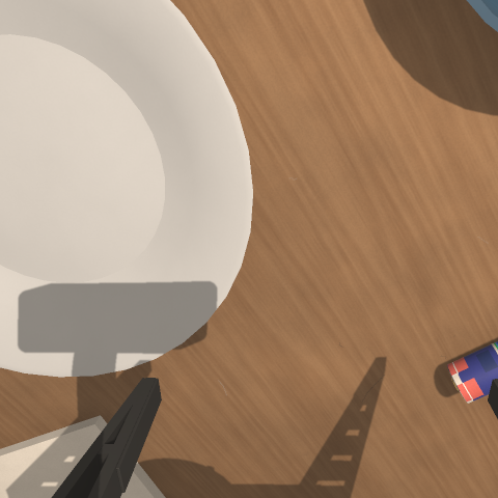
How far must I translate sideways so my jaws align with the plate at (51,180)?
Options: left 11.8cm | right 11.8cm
left 11.8cm
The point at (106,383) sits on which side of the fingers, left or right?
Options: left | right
left
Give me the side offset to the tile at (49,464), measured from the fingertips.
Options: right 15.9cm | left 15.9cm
left 15.9cm
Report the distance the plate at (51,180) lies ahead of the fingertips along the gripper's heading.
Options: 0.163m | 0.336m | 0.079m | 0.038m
0.079m
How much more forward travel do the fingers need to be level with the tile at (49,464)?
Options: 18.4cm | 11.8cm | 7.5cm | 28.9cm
7.5cm
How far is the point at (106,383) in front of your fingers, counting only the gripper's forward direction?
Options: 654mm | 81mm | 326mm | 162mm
81mm
